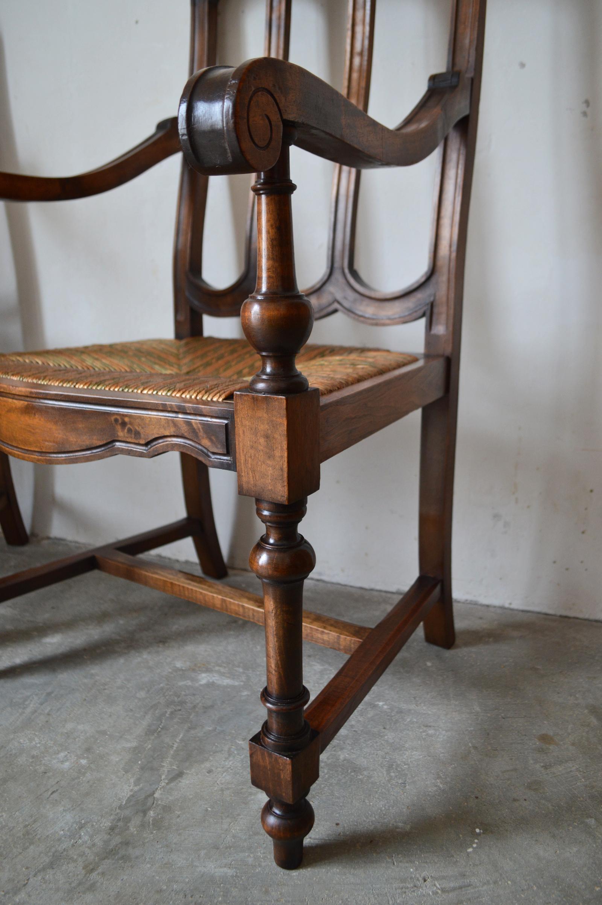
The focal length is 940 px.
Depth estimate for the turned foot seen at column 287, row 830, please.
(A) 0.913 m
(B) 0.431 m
A
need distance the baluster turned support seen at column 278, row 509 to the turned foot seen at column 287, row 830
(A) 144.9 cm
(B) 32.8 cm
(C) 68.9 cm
B
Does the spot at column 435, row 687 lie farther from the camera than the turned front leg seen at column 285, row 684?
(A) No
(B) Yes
B
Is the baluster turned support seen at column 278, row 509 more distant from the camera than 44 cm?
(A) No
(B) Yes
B
